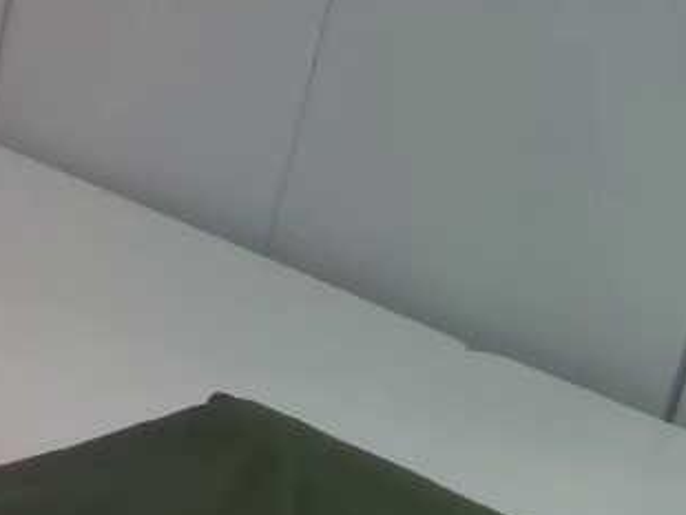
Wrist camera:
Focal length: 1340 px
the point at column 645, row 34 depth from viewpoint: 94 centimetres
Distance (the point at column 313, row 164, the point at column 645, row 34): 30 centimetres
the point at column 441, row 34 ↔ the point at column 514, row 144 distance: 11 centimetres
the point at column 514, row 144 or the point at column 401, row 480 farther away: the point at column 514, row 144
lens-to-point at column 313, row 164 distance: 110 centimetres
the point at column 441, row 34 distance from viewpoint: 103 centimetres
